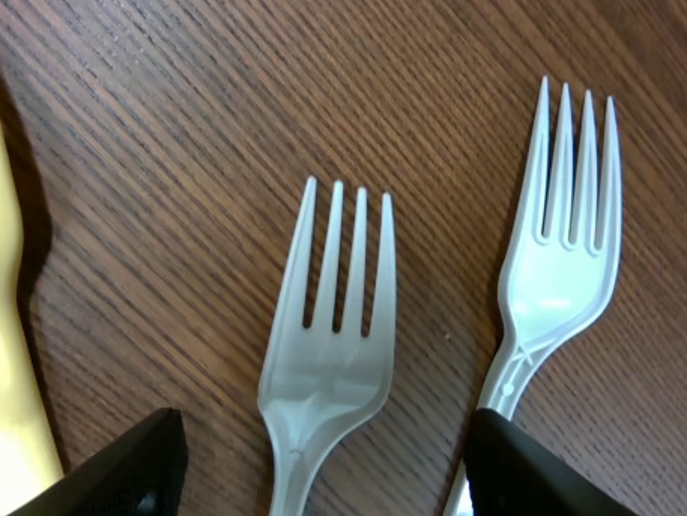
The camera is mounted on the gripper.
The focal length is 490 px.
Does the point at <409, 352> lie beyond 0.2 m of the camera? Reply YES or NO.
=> NO
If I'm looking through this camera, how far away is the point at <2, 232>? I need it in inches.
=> 3.5
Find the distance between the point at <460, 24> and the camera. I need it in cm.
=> 11.1
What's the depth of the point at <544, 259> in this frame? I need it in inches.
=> 4.4
